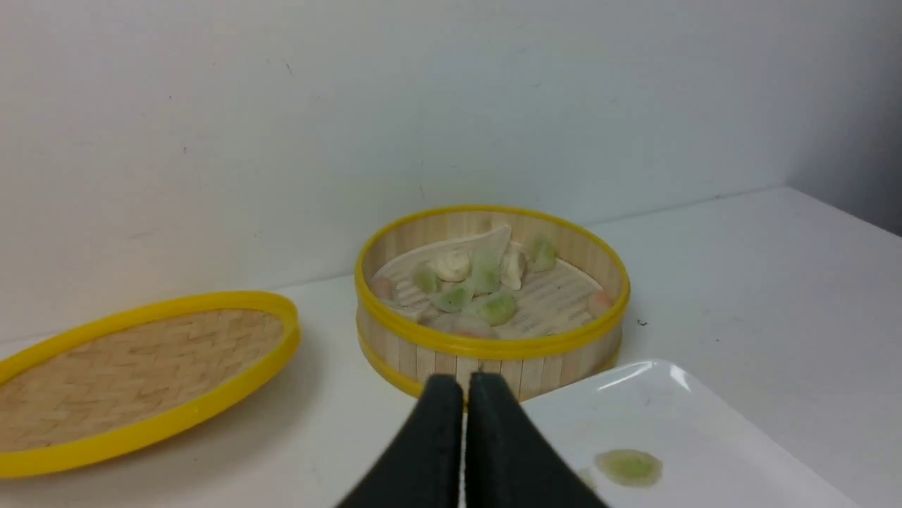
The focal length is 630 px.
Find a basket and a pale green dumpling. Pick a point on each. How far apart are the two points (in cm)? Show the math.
Basket: at (409, 350), depth ≈ 52.2 cm
Pale green dumpling: at (543, 255), depth ≈ 67.8 cm
Offset in the image plane ≈ 15.5 cm
Depth offset = 67.8 - 52.2 = 15.6 cm
Distance = √(offset in the image plane² + depth offset²) = √(15.5² + 15.6²) = 22.0 cm
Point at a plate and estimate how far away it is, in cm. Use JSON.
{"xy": [643, 408], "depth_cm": 54.9}
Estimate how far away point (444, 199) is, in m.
0.734
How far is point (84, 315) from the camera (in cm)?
62.9
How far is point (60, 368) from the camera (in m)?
0.535
